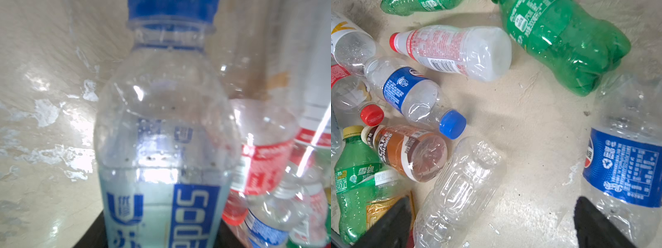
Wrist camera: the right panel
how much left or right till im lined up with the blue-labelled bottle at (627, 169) It's 9.7 cm to the right.
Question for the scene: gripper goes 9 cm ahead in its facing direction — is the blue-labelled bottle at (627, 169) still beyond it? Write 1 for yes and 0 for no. 0
